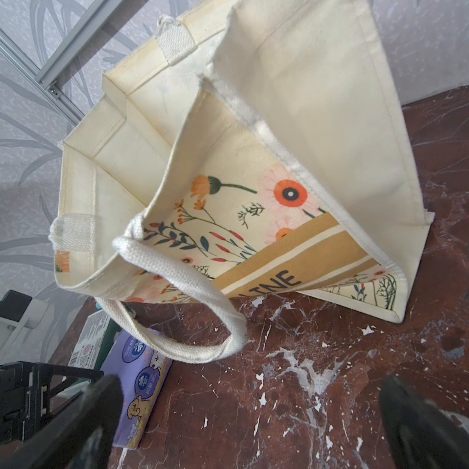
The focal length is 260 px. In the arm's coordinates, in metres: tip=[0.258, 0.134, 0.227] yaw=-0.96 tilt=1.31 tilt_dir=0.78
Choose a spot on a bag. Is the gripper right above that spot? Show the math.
Bag: pixel (240, 144)
Spot straight below the gripper: (383, 467)
Error right in the image: about 0.009 m (measured in the arm's xy plane; from this camera angle, the point appears left of the landing spot)
Error up in the image: about 0.118 m
Image right, in the arm's axes = (cos(yaw), sin(yaw)) = (cos(-0.96), sin(-0.96)) = (0.574, -0.819)
Image up, in the arm's axes = (-sin(yaw), cos(yaw)) = (0.819, 0.574)
Move = error right * image right + error up * image up = 0.009 * (0.574, -0.819) + 0.118 * (0.819, 0.574) = (0.102, 0.060) m
Target = tip + move = (0.258, 0.134) + (0.102, 0.060) = (0.360, 0.194) m
Distance to move = sqrt(0.102^2 + 0.060^2) = 0.118 m
Lined up (within 0.02 m)? 0.118 >= 0.02, so no
